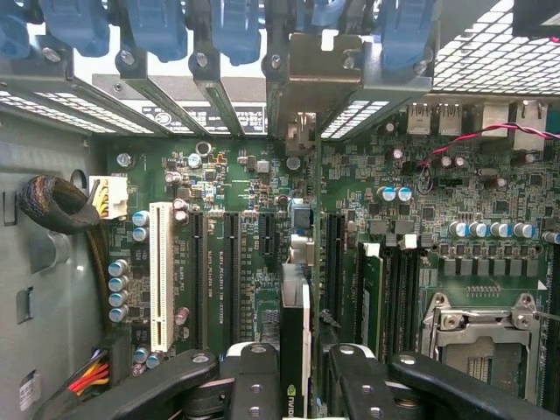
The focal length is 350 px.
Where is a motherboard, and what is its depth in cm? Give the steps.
Position in the image: (436, 262)
Edge pixels: (119, 266), (552, 256)
Size in the image = √((552 − 119)² + (266 − 256)²) = 433 px
True size ≈ 26.7 cm
Depth = focal length × true size / size in the image = 350 × 26.7 / 433 = 21.6 cm
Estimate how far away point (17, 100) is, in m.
0.118
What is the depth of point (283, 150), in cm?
20.5
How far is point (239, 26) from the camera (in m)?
0.079
